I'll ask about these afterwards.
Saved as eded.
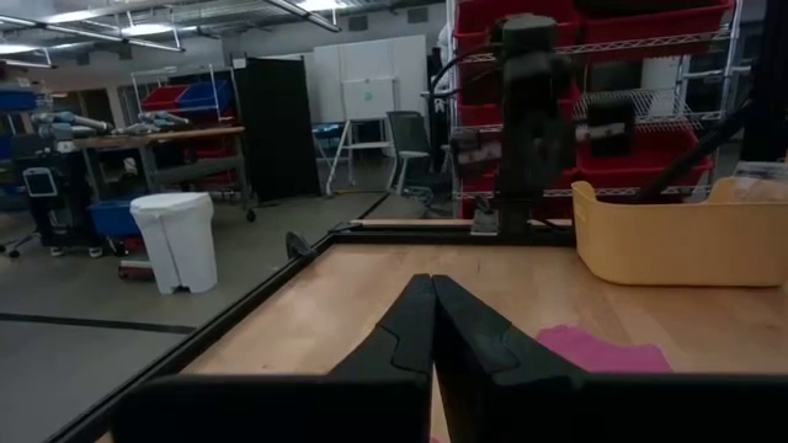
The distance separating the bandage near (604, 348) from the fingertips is 39.1 centimeters.
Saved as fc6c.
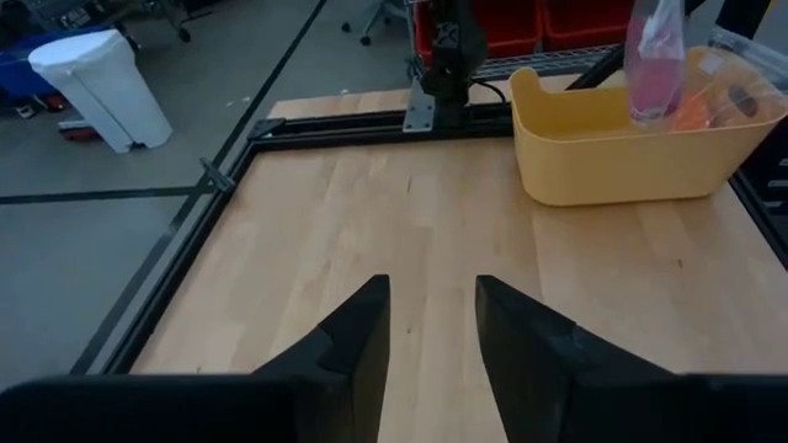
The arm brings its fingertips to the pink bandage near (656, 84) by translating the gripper 24.8 centimeters right, 5.3 centimeters up and 32.4 centimeters forward.
